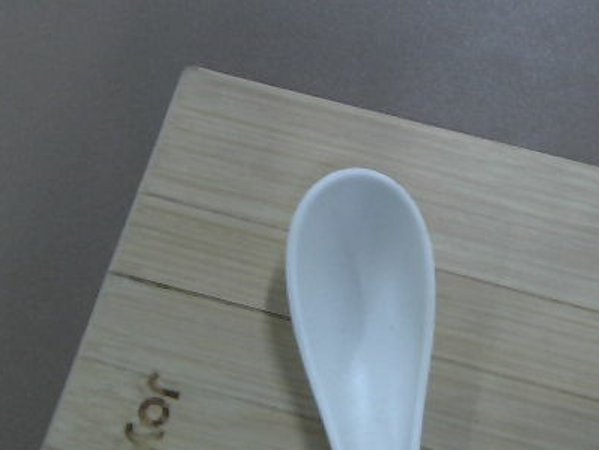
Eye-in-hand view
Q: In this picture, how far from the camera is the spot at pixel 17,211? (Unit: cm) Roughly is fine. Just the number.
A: 21
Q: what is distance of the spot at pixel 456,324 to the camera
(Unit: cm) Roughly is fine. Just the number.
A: 18
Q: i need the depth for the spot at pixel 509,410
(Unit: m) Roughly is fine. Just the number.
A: 0.17
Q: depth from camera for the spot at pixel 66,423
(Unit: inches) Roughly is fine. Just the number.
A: 7
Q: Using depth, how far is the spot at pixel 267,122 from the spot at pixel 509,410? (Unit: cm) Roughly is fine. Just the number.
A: 10
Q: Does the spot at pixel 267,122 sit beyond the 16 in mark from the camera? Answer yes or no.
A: No
